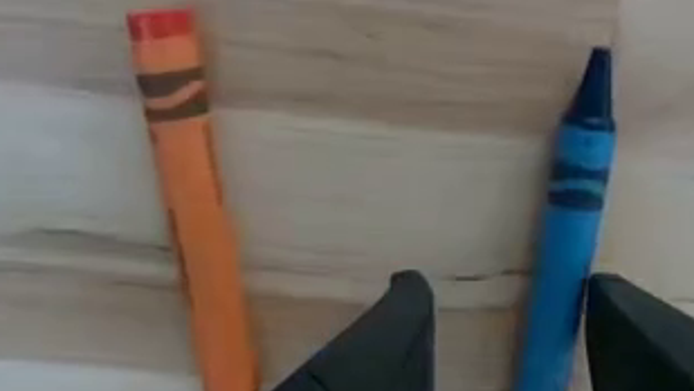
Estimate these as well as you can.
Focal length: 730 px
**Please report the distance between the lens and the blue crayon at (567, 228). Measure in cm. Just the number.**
10.5

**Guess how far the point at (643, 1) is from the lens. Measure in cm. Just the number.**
10.1

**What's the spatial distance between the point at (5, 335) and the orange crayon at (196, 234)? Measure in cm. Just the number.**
3.7

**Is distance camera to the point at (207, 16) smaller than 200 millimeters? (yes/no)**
yes

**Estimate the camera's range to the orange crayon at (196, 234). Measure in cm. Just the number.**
10.8

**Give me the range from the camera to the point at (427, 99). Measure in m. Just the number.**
0.107

